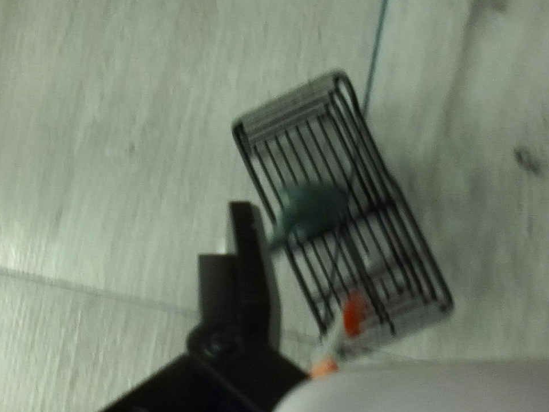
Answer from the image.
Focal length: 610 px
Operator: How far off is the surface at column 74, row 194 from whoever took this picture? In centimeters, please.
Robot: Around 39.1 centimeters
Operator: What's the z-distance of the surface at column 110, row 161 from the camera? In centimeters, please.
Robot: Around 39.2 centimeters
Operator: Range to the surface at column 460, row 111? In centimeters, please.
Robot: Around 39.9 centimeters
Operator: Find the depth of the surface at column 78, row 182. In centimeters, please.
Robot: Around 39.1 centimeters
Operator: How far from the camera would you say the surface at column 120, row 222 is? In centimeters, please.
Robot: Around 39.1 centimeters
